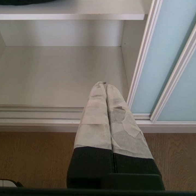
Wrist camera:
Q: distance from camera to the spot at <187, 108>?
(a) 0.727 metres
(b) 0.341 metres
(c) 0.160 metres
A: a
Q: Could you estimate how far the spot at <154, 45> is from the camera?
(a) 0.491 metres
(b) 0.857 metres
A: a
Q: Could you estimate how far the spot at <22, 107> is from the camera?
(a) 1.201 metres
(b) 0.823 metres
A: b
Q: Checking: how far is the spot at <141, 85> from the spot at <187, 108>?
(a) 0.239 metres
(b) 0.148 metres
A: a
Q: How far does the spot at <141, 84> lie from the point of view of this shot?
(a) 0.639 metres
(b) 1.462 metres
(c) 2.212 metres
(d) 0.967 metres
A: a
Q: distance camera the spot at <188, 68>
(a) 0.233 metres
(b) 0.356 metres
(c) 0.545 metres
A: c
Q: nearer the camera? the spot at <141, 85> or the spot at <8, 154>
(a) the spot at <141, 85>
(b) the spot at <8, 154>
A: a
